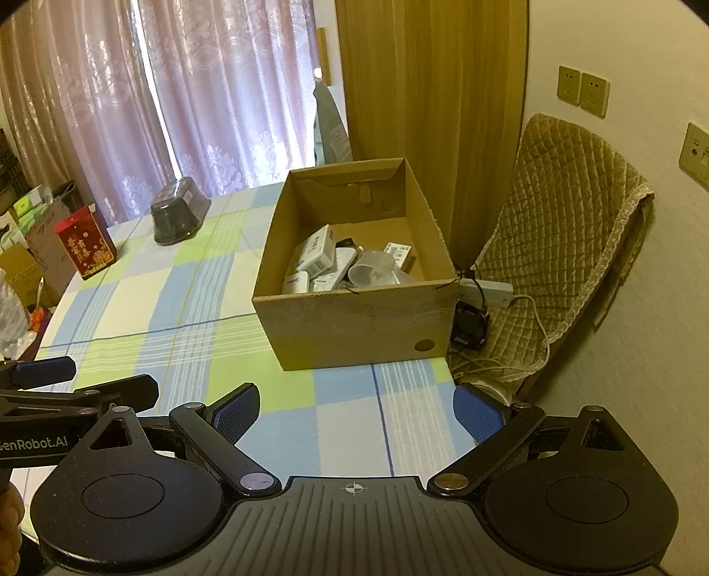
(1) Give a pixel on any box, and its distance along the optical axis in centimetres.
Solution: 359,319, 34.6 cm
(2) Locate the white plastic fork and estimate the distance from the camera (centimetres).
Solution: Can't see any white plastic fork.
